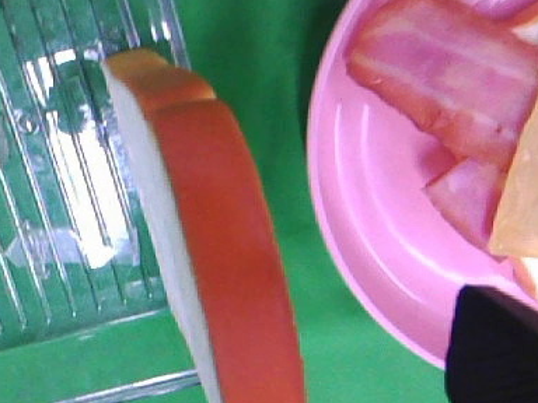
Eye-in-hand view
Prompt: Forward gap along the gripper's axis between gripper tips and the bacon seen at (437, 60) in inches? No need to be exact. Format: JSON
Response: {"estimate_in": 6}

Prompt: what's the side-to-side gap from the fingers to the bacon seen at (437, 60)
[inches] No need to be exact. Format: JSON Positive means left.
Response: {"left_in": -4}

